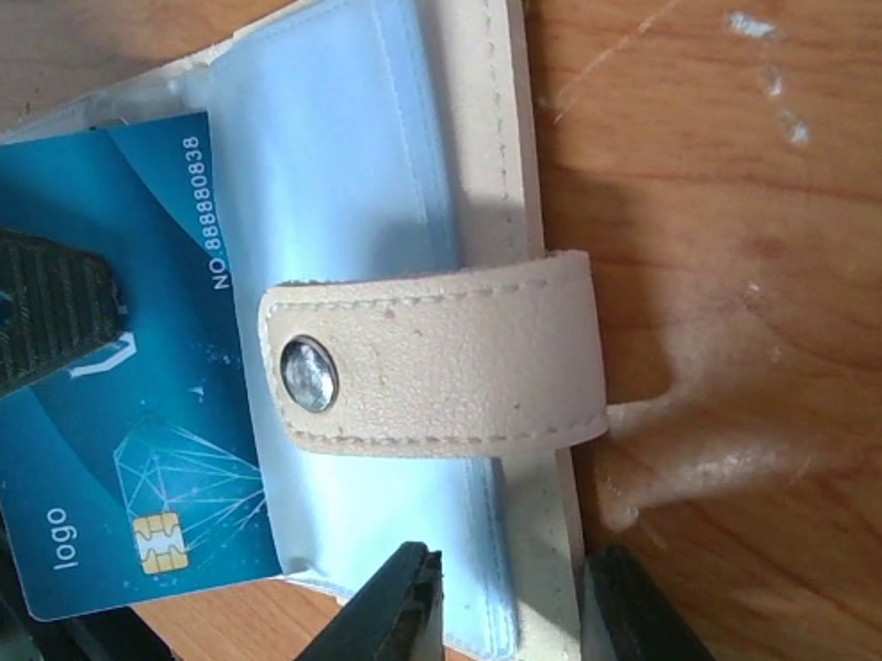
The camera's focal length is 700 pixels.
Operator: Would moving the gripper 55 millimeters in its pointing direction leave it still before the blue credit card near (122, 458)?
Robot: no
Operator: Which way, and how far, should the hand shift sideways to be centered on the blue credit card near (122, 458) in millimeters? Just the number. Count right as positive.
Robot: -71
